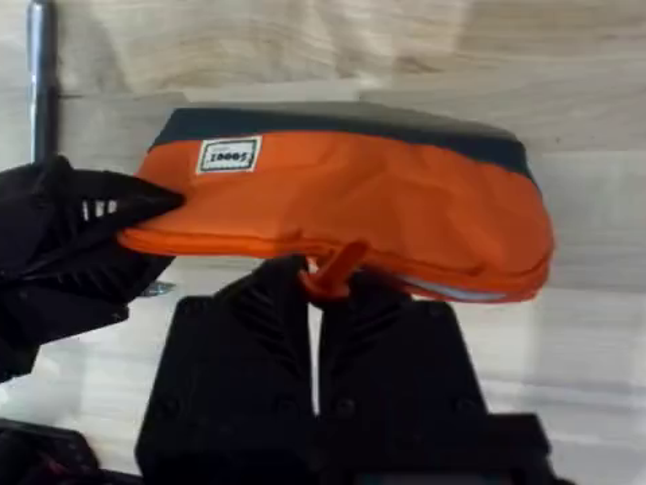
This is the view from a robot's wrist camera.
Q: From where this photo was taken, how far away is the spot at (82, 221) in centimeters? Format: JSON
A: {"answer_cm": 23.0}
Q: What's the depth of the spot at (98, 86) in this frame in centimeters? Format: JSON
A: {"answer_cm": 30.4}
Q: How far away from the viewer does the silver pen located at (41, 68) sit in centimeters? Format: JSON
A: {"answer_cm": 29.5}
Q: Say the depth of the bag located at (345, 202). Answer in centimeters. Format: JSON
A: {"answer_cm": 22.3}
Q: If you measured from the camera, would the spot at (386, 423) or the spot at (226, 108) be closer? Format: JSON
A: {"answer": "spot at (386, 423)"}
Q: Now find how far the bag located at (345, 202) is from the silver pen located at (41, 68). Answer in centimeters. Format: JSON
A: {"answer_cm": 21.5}
Q: Compare the depth of the spot at (350, 162) and the spot at (97, 59); which is closer to the camera? Format: JSON
A: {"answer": "spot at (350, 162)"}
Q: Is the spot at (455, 120) nearer than 13 centimetres to the camera or not? Format: JSON
A: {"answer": false}
